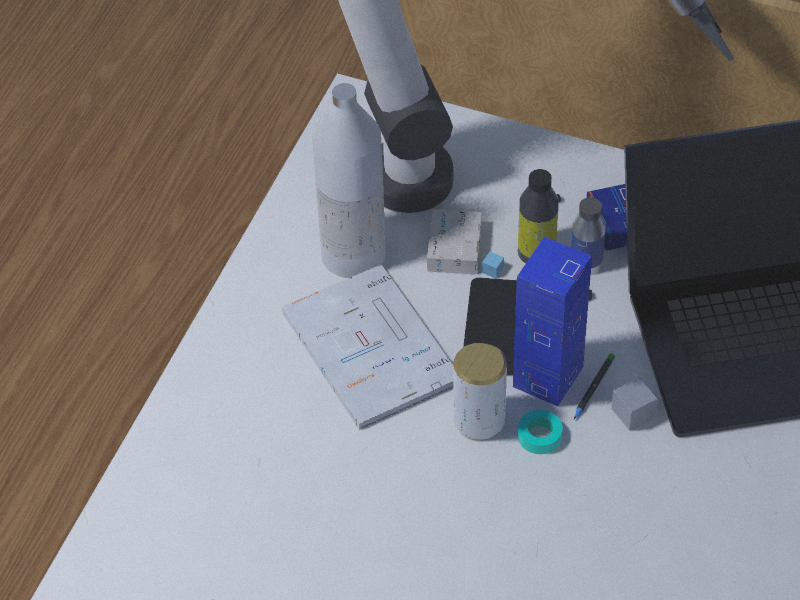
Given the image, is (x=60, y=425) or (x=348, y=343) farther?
(x=60, y=425)

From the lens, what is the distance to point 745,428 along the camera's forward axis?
2620 mm

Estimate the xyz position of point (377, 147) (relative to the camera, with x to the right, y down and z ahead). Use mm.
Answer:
(-29, -194, 2627)

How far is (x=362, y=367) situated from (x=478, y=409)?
0.627ft

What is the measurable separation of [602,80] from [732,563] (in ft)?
3.116

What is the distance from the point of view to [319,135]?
8.590 feet

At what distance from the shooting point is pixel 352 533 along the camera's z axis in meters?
2.532

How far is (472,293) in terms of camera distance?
2758 mm

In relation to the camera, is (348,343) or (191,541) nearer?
(191,541)

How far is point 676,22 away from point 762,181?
0.424m

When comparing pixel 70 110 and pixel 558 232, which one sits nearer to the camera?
pixel 558 232

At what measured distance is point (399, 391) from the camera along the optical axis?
265.1cm

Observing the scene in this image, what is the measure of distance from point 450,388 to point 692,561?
0.391 metres

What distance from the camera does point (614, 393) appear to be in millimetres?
2613

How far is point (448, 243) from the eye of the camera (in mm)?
2787

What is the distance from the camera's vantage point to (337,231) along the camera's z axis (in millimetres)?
2720

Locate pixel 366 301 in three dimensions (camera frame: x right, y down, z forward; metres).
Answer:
(-0.044, 0.002, 2.746)
